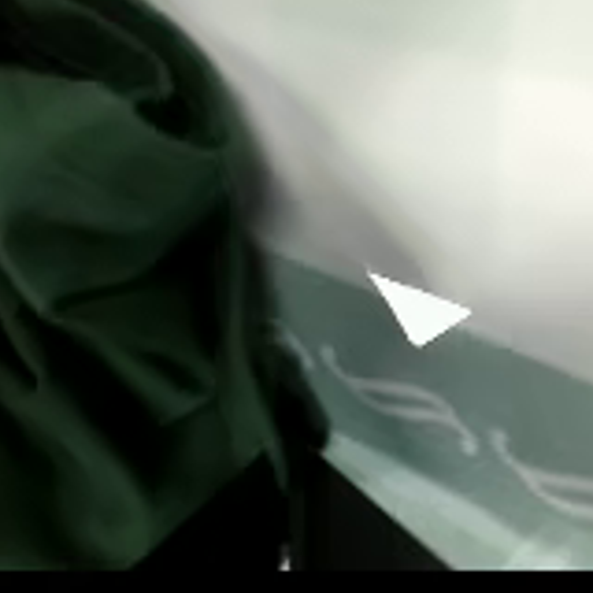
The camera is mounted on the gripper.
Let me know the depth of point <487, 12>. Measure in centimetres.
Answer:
10.2 centimeters.
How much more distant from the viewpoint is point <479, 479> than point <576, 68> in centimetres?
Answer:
4.7 centimeters.
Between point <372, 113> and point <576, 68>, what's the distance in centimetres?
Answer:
3.2 centimeters.
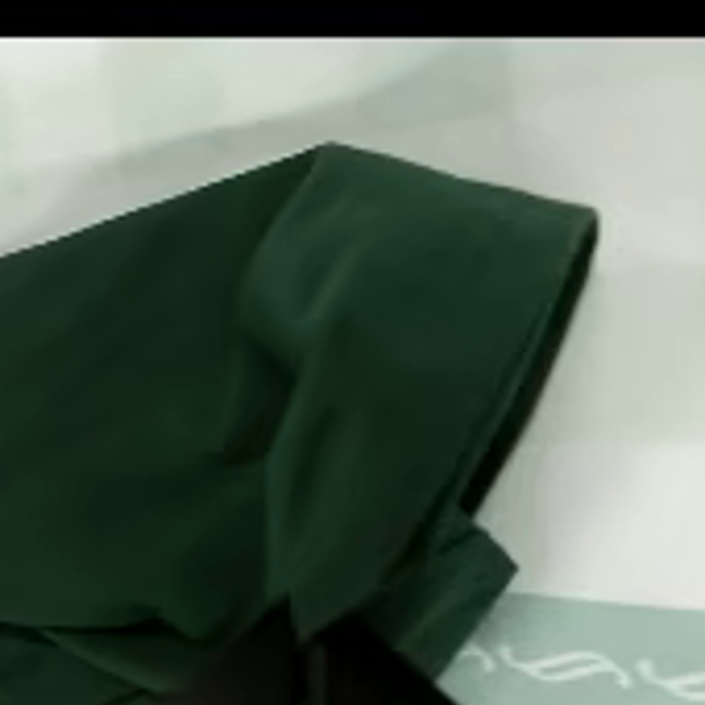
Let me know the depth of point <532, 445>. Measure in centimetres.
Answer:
24.4 centimeters.
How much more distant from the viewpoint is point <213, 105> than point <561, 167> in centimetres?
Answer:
4.0 centimeters.
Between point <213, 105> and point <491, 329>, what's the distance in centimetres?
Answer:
10.7 centimeters.
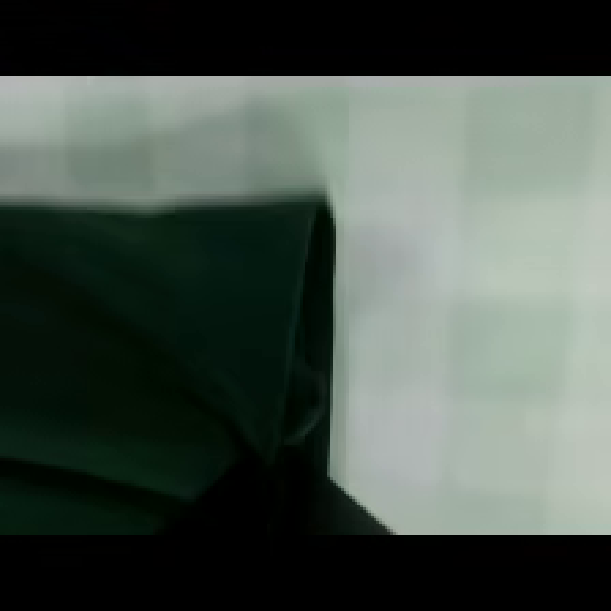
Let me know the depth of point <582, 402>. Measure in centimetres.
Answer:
22.5 centimeters.
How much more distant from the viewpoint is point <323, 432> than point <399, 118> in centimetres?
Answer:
4.5 centimeters.
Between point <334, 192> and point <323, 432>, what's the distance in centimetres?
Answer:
9.7 centimeters.
